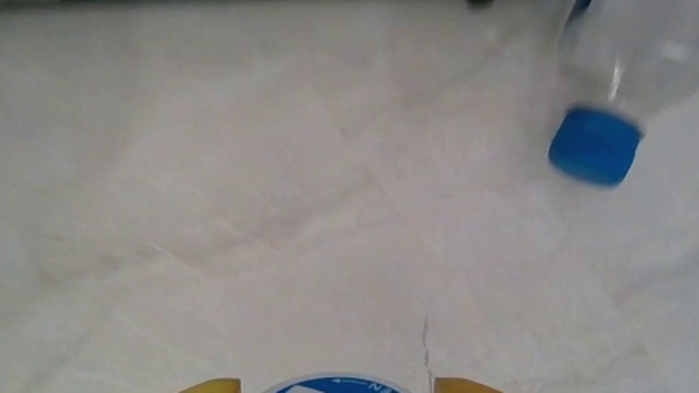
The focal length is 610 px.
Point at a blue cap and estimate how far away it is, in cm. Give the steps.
Position in the image: (595, 145)
Edges: (559, 133), (634, 160)
Size in the image = sqrt((634 - 559)^2 + (160 - 133)^2) = 80 px
True size: about 2.9 cm
Distance from the camera = focal length * true size / size in the image = 610 * 2.9 / 80 = 22.1 cm
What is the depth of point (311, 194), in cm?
26.7
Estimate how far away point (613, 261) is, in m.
0.259
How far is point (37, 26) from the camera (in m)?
0.281
